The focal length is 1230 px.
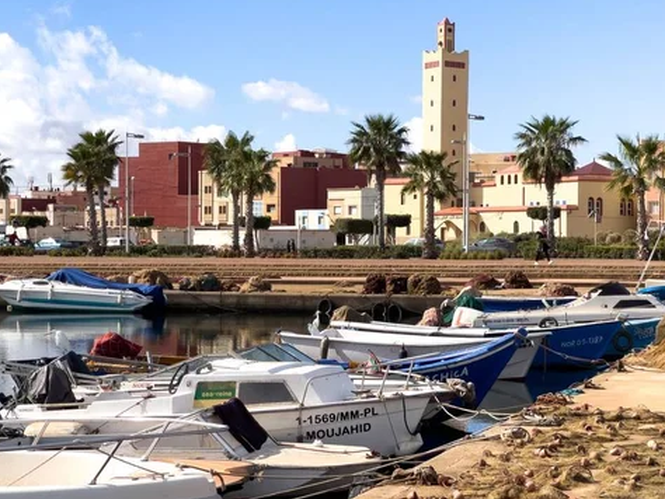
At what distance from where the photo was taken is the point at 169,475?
1243 cm

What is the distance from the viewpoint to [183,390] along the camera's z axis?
672 inches

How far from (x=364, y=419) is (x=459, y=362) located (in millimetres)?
6343

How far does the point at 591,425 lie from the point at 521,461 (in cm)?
264

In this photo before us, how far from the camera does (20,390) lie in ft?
61.8

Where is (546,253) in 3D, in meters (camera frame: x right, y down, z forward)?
(11.16, 0.18, 63.98)

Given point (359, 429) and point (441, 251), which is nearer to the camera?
point (359, 429)

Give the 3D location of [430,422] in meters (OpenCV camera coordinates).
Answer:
(1.64, 2.92, 20.70)

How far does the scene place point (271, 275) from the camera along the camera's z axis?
2426 inches

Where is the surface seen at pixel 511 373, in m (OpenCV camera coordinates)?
(4.11, 2.85, 28.16)

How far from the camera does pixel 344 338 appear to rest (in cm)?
2905

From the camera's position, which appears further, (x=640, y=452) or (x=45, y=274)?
(x=45, y=274)

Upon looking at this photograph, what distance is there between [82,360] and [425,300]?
28751 millimetres

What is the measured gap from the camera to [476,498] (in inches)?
471

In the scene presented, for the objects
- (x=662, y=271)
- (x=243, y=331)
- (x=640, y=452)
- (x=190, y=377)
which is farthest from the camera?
(x=662, y=271)

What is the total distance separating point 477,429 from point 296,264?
44.4 m

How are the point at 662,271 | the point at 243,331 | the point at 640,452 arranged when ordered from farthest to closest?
the point at 662,271 > the point at 243,331 > the point at 640,452

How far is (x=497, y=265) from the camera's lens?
196 ft

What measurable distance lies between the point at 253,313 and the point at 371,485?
35344mm

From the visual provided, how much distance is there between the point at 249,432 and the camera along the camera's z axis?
50.0 feet

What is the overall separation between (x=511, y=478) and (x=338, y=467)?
2887 mm

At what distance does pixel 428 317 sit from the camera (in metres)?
33.8

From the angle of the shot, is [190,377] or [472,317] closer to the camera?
[190,377]
